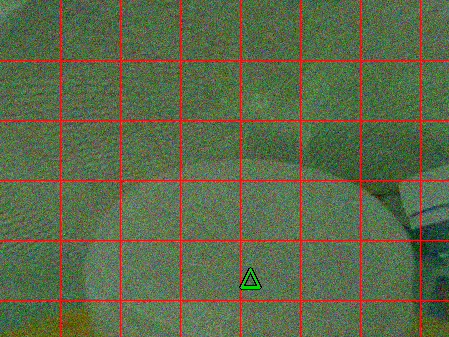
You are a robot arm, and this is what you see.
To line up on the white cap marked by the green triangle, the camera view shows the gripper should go up.
